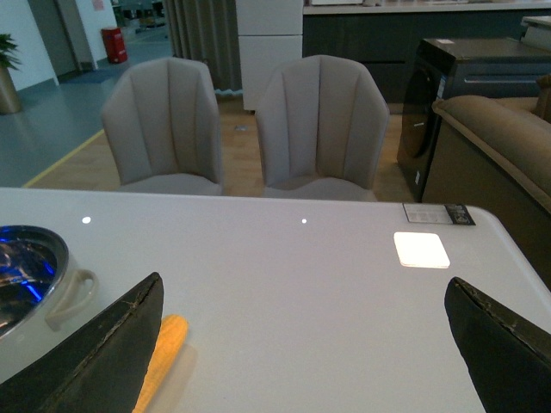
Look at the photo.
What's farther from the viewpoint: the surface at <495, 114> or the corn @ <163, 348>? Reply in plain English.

The surface at <495, 114> is farther.

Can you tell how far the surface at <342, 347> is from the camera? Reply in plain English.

About 47.8 cm from the camera.

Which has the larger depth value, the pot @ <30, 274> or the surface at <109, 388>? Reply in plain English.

The pot @ <30, 274> lies farther out.

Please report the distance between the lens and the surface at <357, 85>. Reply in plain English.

114.7 cm or so.

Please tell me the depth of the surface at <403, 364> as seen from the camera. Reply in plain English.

45.4 cm.

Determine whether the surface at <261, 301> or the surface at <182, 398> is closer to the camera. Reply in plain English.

The surface at <182, 398>, by the look of it.

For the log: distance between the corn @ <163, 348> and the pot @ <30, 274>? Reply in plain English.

22.5 cm

